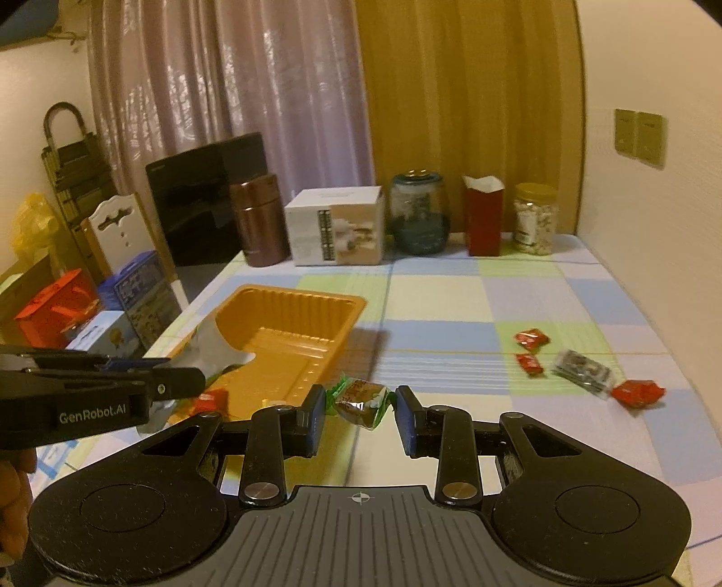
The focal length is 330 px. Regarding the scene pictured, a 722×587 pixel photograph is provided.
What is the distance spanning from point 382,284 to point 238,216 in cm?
35.2

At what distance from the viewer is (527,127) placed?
601mm

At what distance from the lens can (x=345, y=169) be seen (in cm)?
152.0

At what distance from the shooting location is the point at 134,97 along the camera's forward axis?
4.450ft

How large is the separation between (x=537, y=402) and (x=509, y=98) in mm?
627

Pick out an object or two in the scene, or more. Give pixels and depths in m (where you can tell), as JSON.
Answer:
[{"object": "tray", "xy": [289, 312], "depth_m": 0.503}, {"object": "dark clear-wrapped snack", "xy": [582, 368]}, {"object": "brown flask", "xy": [260, 221], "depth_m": 0.684}, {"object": "silver packet", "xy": [217, 350]}, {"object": "green-wrapped snack", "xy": [361, 402], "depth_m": 0.132}]

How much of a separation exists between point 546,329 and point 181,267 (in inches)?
43.04

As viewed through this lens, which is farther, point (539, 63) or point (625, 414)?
point (539, 63)

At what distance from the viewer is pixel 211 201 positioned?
89.7 cm

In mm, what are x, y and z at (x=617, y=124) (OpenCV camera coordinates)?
(497, -362, 427)

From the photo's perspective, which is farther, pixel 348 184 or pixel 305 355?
pixel 348 184

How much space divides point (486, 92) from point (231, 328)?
0.689 meters

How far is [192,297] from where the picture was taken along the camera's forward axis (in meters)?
1.109

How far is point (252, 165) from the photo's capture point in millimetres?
977

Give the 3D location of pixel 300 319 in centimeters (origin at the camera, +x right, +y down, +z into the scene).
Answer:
(-8.7, 0.9, 50.0)

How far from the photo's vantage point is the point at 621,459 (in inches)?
9.91

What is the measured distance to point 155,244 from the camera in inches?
56.03

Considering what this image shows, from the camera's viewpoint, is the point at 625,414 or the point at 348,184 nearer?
the point at 625,414
